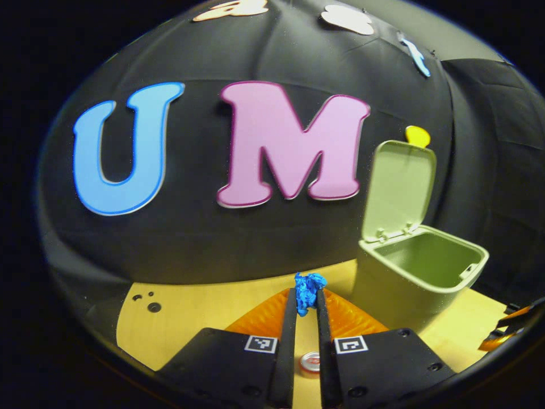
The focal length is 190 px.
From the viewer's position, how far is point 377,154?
0.24 metres

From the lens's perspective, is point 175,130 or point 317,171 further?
point 317,171

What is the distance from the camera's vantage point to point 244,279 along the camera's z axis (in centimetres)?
54.6

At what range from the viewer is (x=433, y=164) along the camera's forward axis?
10.64 inches

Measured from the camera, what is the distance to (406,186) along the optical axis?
273 mm

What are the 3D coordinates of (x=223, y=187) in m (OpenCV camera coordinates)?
(-0.108, -0.042, 0.391)

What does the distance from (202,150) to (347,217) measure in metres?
0.43

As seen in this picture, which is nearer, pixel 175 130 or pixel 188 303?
pixel 175 130

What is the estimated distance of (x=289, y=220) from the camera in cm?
46.1

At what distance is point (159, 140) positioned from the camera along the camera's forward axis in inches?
12.46

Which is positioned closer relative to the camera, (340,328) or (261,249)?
(340,328)

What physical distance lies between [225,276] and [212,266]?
6.3 cm

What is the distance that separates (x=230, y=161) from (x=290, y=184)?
0.485 ft

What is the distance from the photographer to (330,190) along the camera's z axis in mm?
440

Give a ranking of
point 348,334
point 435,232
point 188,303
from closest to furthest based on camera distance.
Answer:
point 348,334 < point 435,232 < point 188,303

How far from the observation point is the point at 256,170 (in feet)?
1.27

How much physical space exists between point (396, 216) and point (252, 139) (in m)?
0.34

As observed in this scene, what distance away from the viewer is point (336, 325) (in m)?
0.07

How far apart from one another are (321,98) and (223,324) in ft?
2.27

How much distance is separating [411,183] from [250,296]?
1.833 feet

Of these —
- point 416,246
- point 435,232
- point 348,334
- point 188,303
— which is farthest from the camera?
point 188,303

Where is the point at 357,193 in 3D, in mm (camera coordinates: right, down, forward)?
(235, -37, 466)

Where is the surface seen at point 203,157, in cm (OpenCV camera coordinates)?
(-15.0, -11.3, 35.7)
